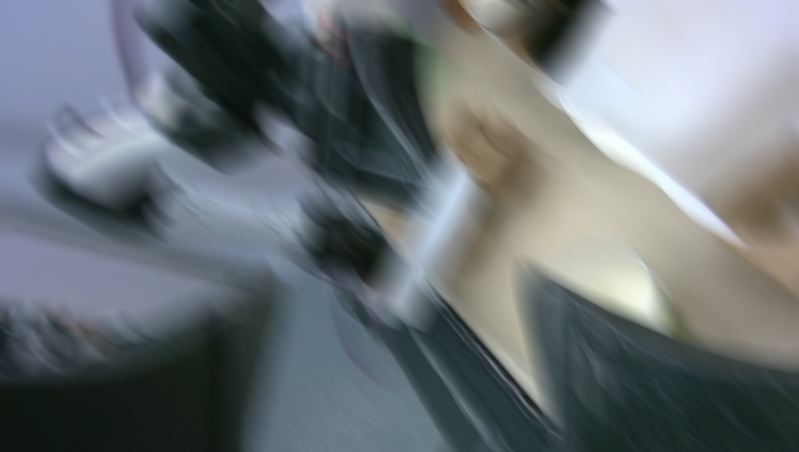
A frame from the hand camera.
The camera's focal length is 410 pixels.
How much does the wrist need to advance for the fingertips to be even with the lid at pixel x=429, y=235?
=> 0.020 meters
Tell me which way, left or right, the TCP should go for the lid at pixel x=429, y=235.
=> right
